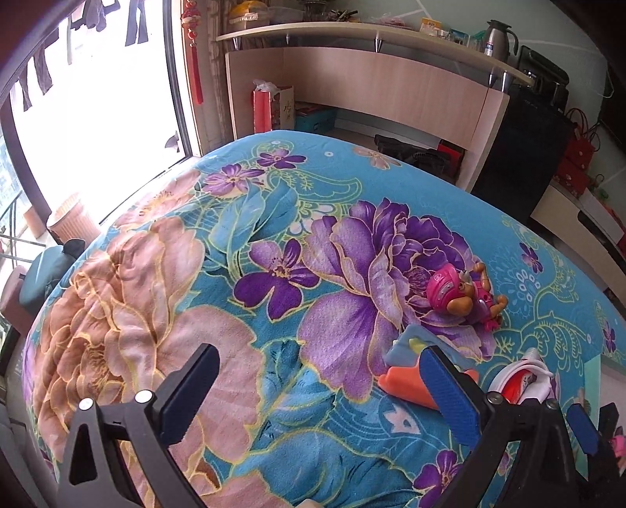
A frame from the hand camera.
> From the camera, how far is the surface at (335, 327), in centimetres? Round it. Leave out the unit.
17
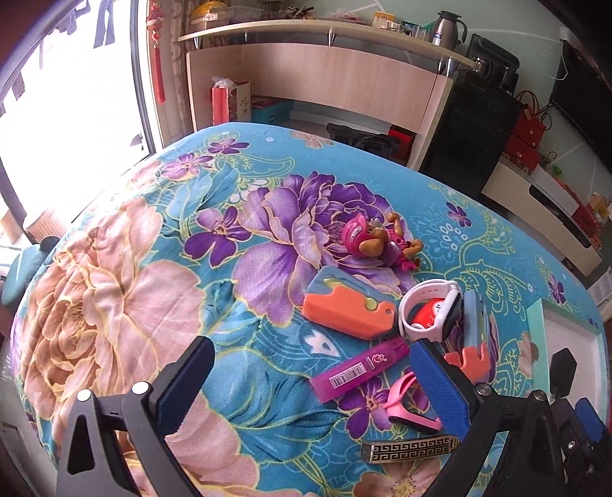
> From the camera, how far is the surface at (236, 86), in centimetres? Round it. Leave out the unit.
91
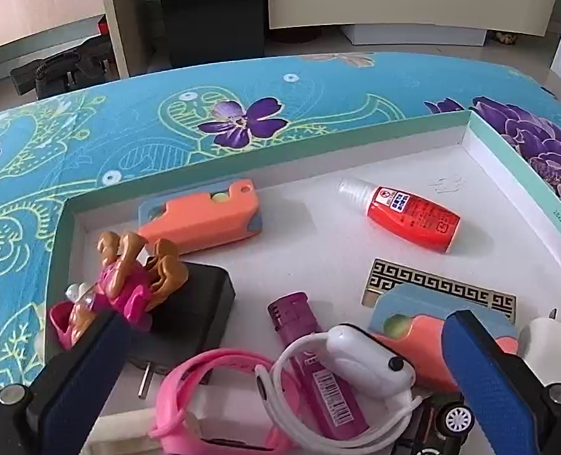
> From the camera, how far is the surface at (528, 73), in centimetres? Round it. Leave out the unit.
126
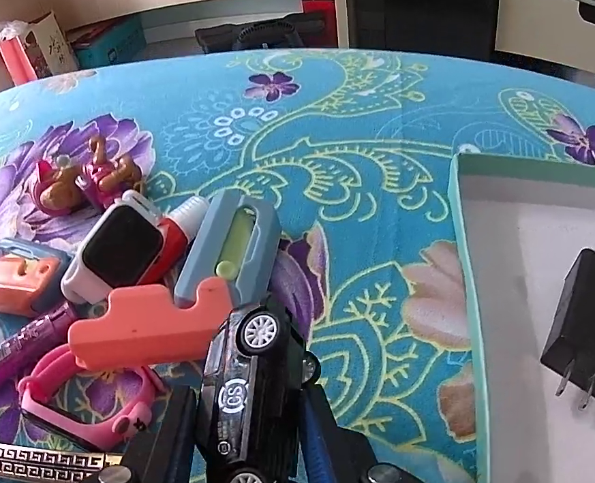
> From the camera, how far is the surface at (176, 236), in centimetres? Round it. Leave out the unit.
21
